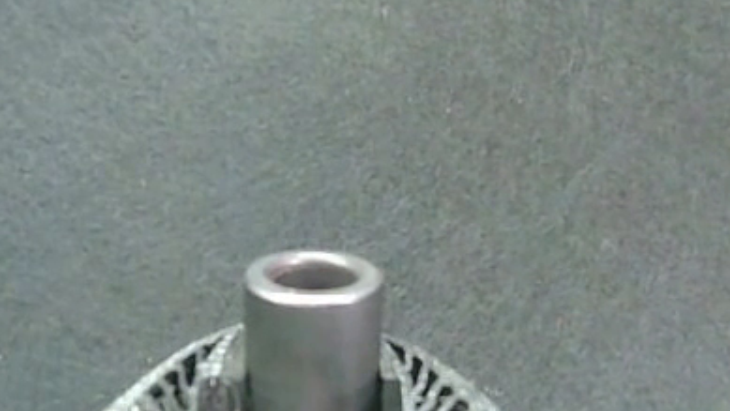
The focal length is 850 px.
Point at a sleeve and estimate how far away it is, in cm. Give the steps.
Location: (312, 402)
Edge pixels: (247, 390), (380, 392)
Size in pixels = √((380 - 247)² + (392 - 390)²) = 133 px
Real size ≈ 1.9 cm
Depth = focal length · real size / size in pixels = 850 · 1.9 / 133 = 12.1 cm
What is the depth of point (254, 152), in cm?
20.5
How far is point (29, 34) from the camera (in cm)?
21.0
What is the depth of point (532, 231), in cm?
20.8
